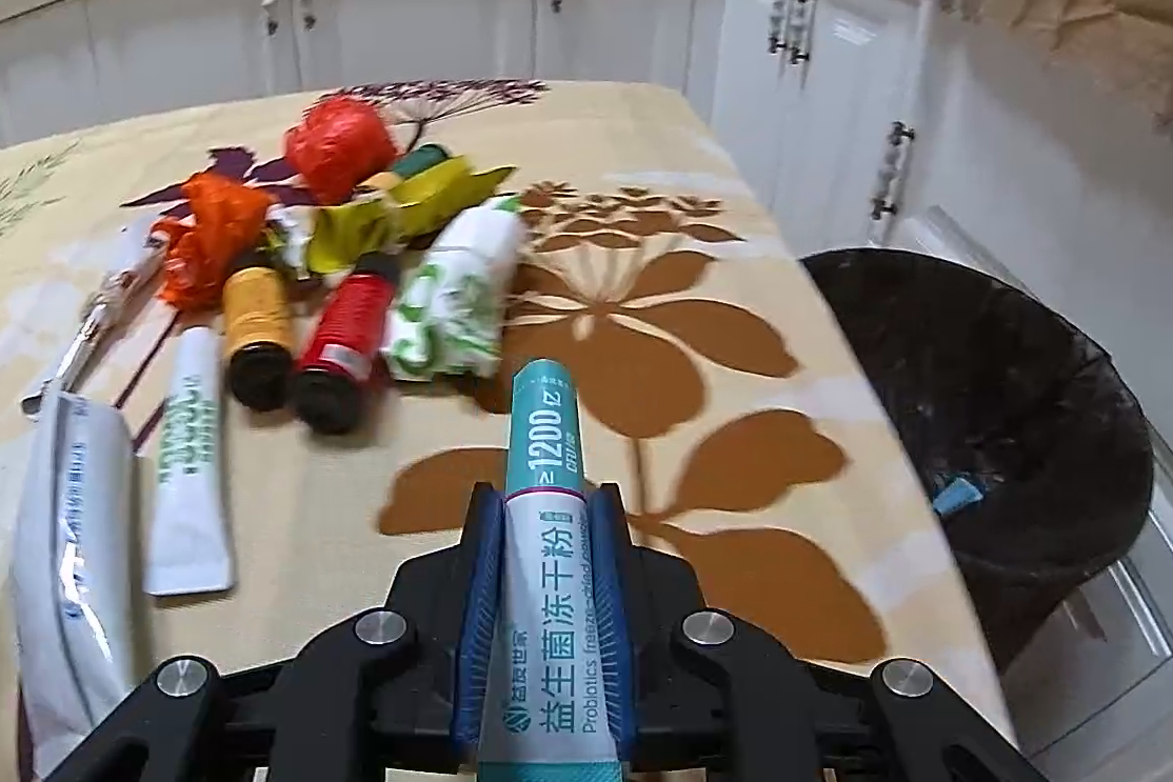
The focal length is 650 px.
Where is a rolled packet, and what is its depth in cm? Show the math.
Position in the image: (457, 298)
Edges: (403, 279), (505, 299)
Size in the image = sqrt((505 - 403)^2 + (299 - 279)^2) = 104 px
Actual size: about 3.4 cm
Depth = focal length * actual size / size in the image = 650 * 3.4 / 104 = 21.2 cm
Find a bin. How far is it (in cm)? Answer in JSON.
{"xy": [999, 424], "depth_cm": 40.4}
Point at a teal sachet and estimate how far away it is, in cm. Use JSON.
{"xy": [547, 498], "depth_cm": 11.3}
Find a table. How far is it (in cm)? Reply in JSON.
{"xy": [862, 508], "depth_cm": 16.0}
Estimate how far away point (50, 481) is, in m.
0.12
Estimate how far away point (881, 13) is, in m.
0.63
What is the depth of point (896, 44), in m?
0.61
